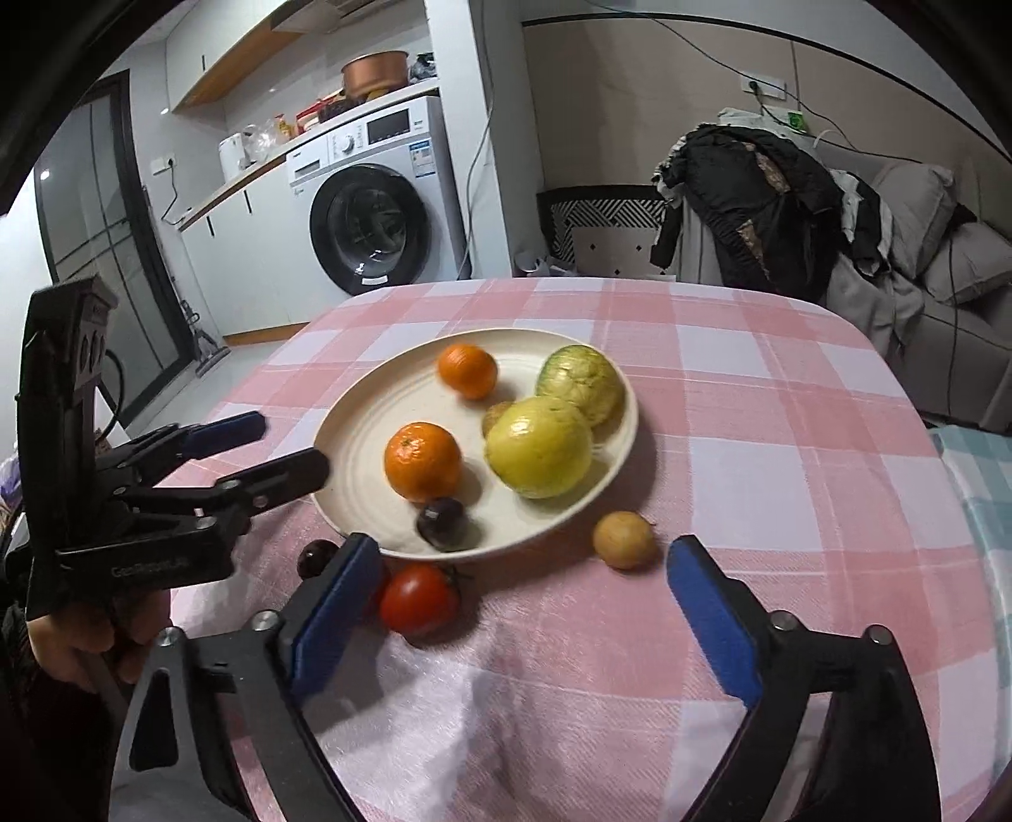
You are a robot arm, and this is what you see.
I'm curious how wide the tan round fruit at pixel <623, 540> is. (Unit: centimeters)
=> 2.7cm.
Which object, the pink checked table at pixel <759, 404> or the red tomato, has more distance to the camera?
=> The pink checked table.
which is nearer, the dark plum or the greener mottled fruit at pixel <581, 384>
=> The dark plum.
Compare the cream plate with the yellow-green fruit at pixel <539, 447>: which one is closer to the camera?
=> The yellow-green fruit.
